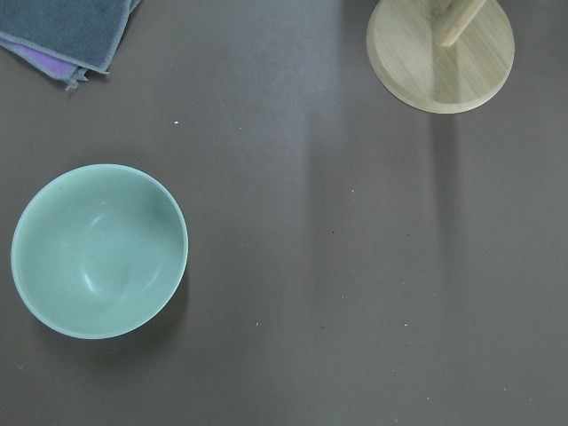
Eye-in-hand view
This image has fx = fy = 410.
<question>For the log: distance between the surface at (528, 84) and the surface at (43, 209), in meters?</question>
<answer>around 0.470 m</answer>
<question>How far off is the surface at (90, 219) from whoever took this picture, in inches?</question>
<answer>around 14.3 in</answer>
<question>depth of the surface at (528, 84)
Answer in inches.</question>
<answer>around 16.5 in</answer>
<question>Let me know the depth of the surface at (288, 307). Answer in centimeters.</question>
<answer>around 37.0 cm</answer>
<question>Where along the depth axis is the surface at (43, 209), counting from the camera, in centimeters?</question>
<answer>around 33.0 cm</answer>
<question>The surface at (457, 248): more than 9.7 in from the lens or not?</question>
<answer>yes</answer>
